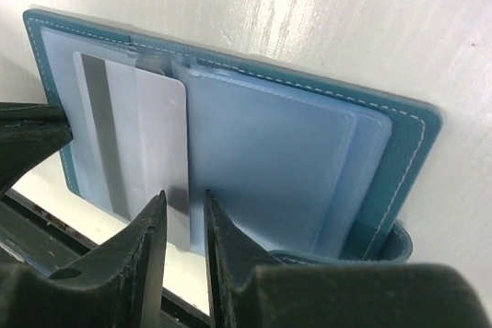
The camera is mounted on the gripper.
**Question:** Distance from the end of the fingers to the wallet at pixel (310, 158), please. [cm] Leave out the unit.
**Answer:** 5.7

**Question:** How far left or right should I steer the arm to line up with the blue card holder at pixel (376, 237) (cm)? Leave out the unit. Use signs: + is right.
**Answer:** 6.4

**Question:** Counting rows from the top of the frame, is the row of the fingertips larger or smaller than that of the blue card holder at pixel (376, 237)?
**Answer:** smaller

